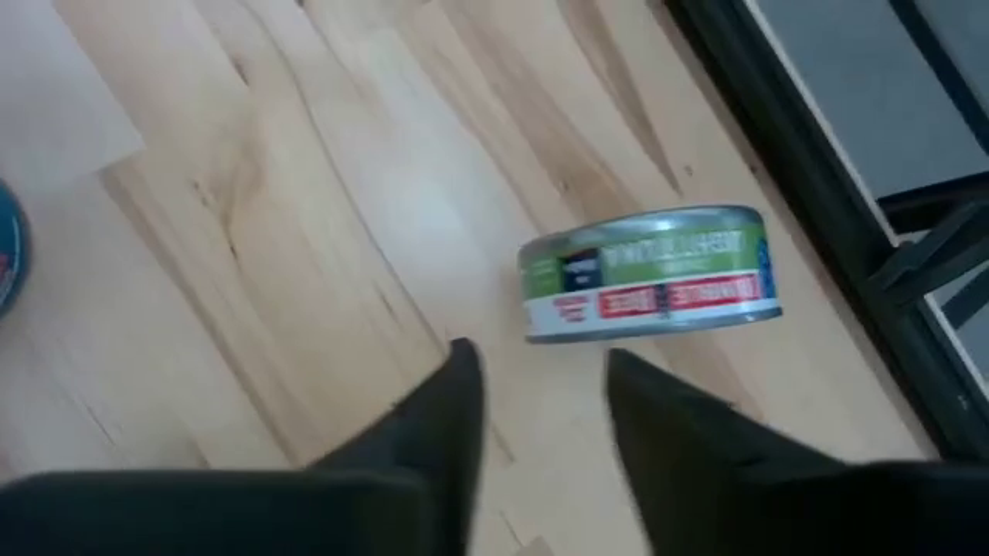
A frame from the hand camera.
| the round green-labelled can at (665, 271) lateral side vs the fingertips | right |
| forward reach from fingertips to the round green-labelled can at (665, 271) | 0.026 metres |
